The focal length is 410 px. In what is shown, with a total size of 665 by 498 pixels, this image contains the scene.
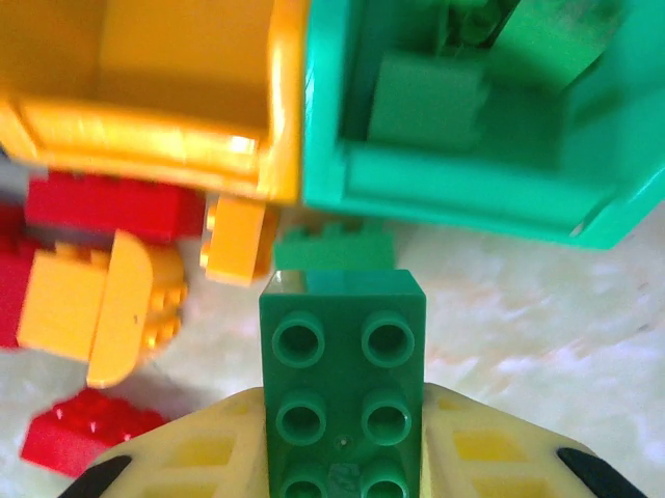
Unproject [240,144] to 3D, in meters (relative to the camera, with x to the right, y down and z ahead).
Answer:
(-0.034, -0.038, 0.145)

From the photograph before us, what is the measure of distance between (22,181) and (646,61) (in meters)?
0.269

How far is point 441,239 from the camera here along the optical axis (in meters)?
0.187

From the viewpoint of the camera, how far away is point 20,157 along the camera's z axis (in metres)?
0.160

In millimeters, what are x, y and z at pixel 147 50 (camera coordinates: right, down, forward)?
(-89, -94, 188)

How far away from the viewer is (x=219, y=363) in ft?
0.634

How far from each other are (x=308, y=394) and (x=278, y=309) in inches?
0.66

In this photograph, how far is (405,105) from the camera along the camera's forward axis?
0.150 m

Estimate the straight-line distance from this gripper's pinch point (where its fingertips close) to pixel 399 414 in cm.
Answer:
2.0

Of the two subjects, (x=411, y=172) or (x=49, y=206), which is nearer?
(x=411, y=172)

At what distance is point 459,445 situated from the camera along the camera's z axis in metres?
0.066

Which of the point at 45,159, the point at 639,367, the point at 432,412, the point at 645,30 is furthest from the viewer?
the point at 639,367

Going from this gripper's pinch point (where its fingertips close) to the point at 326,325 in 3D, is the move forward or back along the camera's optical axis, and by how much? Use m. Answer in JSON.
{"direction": "back", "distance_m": 0.018}

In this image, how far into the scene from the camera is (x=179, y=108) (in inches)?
7.38

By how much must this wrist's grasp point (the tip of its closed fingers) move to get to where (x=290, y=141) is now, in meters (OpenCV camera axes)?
(-0.017, -0.073, 0.043)

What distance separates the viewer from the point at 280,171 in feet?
0.483

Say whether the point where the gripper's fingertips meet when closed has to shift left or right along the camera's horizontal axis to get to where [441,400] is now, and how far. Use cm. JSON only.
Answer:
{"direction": "right", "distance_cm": 1.9}

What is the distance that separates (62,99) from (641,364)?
28.3 cm

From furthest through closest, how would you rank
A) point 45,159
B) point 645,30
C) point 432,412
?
point 45,159, point 645,30, point 432,412

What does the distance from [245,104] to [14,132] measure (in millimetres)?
90

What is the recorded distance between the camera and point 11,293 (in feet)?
0.543

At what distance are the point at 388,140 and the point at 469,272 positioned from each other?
0.247 ft

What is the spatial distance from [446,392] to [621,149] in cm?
11.6

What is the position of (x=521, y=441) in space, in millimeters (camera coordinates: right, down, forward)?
(30, 31, 65)

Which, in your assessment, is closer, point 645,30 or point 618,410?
point 645,30

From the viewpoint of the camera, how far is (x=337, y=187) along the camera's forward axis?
0.148 m

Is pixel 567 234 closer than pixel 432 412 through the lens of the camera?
No
